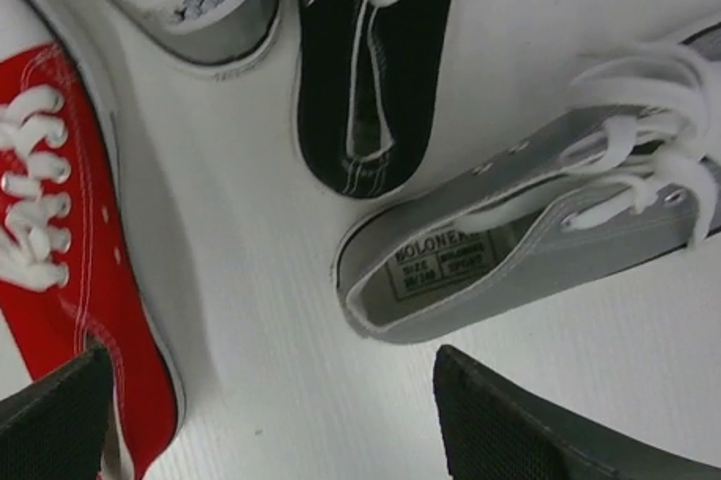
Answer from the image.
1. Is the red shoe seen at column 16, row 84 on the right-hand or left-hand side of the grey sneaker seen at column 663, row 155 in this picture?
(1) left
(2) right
1
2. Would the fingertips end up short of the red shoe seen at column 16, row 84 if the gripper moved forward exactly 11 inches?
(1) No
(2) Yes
1
